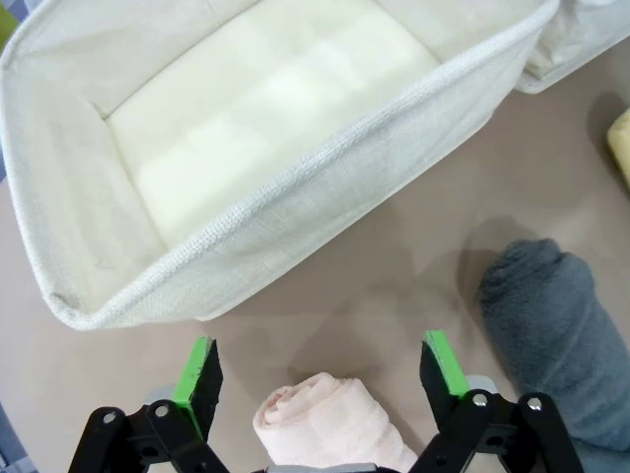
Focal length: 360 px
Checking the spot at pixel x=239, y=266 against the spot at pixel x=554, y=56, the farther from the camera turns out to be the spot at pixel x=554, y=56.
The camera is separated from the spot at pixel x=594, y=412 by one hundred fifty-five millimetres.
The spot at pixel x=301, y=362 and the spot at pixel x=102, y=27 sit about two hundred ninety-two millimetres from each other.
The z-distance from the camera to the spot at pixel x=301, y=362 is two hundred forty-three millimetres.
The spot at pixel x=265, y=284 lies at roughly two hundred fifty-two millimetres from the camera.
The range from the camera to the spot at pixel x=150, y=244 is two hundred forty-four millimetres.
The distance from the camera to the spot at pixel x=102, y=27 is two hundred eight millimetres.
